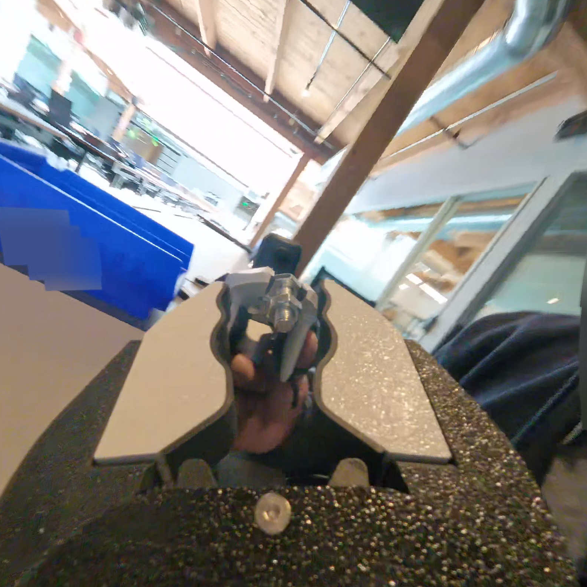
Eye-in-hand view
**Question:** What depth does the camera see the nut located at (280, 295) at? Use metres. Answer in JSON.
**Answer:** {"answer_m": 0.16}

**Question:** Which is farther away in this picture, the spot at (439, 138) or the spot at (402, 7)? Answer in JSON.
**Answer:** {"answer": "spot at (439, 138)"}

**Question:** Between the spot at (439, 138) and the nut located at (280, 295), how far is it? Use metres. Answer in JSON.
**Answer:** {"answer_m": 4.84}

